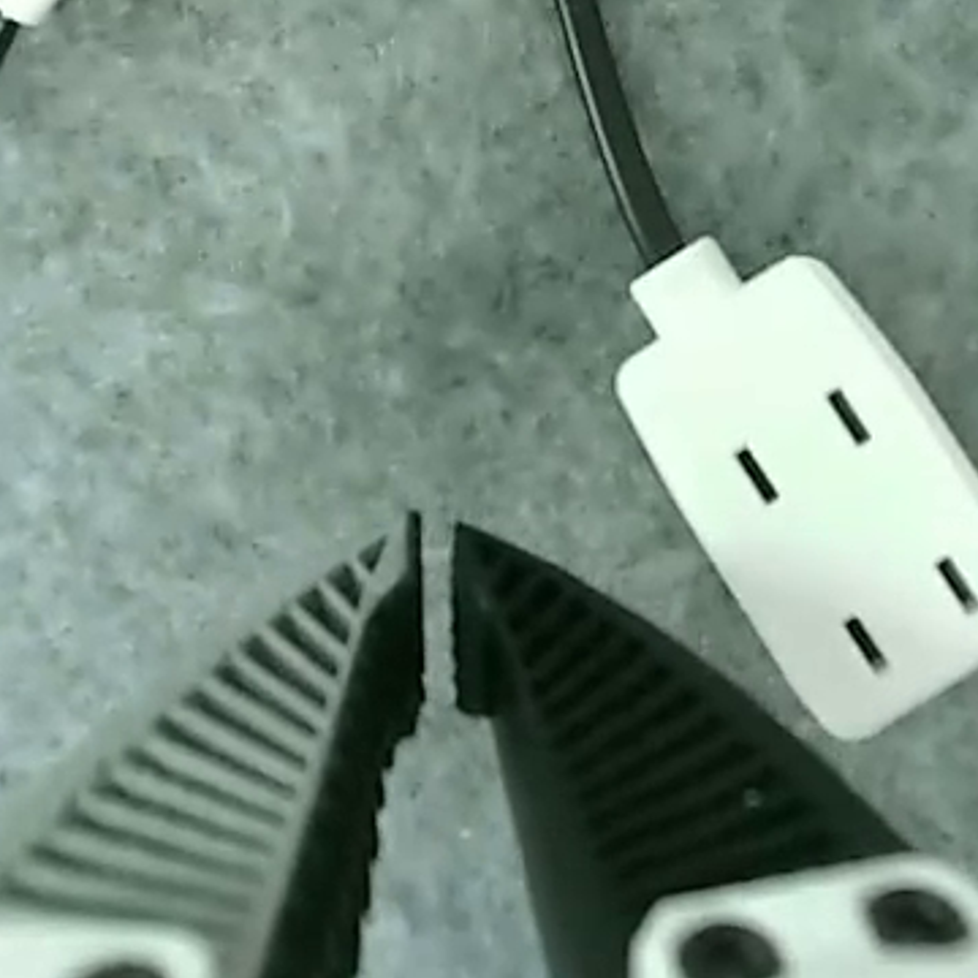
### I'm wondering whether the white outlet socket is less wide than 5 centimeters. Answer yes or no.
yes

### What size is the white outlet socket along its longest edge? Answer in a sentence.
In real life, the white outlet socket is about 5.1 centimeters long.

